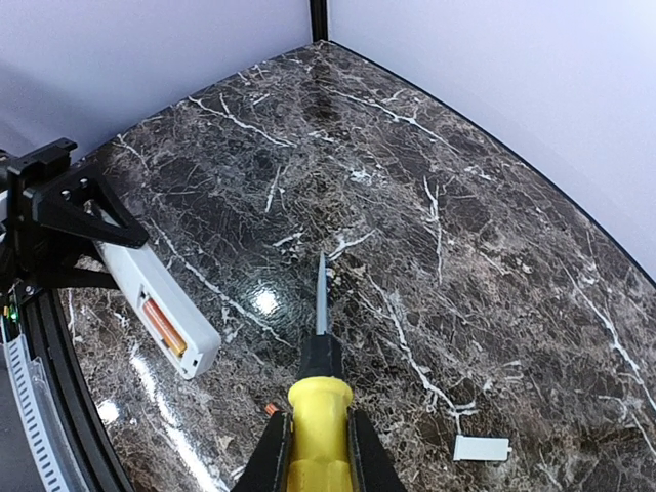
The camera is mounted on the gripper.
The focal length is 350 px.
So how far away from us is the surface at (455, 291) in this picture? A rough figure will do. 39 cm.
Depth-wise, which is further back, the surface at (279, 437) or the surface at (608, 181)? The surface at (608, 181).
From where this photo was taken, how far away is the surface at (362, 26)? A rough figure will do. 65 cm.
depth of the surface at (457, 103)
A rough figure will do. 58 cm.
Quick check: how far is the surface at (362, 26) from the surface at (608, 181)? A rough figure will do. 57 cm.
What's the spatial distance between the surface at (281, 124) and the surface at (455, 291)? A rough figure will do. 38 cm.
